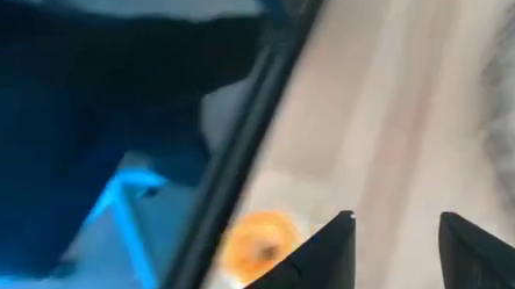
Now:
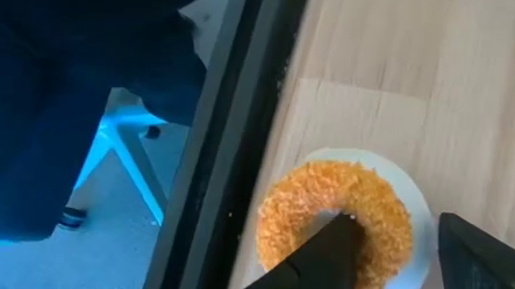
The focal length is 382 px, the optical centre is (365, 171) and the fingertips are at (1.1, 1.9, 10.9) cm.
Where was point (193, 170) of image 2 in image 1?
[190, 225]
